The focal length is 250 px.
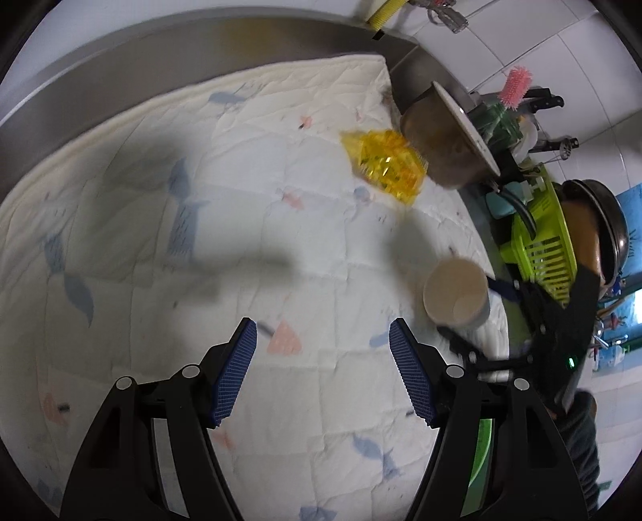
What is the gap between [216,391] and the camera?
67 mm

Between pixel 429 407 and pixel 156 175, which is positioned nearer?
pixel 429 407

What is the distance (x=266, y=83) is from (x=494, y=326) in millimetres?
467

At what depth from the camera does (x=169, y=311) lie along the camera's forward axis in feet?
0.460

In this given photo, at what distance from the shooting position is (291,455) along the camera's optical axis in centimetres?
14.8

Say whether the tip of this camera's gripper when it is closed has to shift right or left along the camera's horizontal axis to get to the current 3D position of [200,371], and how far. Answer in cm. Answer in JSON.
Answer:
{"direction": "left", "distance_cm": 4.3}

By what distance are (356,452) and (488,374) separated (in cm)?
13.8

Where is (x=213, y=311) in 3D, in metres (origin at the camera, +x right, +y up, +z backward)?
(-0.075, -0.036, -0.156)

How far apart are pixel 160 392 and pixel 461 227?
1.354 feet

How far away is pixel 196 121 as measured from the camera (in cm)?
15.9

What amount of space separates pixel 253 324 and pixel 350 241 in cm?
13.9

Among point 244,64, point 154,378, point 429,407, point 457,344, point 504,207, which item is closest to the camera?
point 429,407

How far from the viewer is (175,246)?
15.3cm

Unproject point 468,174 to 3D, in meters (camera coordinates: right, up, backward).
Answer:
(0.219, 0.128, -0.310)

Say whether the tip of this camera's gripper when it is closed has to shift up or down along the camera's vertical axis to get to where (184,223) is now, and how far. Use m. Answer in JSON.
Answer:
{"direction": "up", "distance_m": 0.061}

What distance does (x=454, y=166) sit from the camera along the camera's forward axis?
0.307 m

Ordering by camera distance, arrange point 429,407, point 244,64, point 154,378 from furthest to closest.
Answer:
point 244,64
point 154,378
point 429,407

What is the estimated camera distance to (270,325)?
173 mm

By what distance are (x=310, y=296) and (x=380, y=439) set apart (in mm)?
159

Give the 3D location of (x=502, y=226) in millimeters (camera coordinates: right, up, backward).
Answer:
(450, 81, -497)

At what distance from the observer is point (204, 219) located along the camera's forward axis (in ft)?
0.552

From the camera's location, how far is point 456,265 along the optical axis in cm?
22.3

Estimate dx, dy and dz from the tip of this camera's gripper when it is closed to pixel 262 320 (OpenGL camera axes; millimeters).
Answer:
(-44, -10, -41)

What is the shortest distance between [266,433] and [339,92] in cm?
37.9

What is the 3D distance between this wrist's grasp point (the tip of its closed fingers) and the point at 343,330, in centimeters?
7.7

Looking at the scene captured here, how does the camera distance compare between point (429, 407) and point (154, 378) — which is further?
point (154, 378)
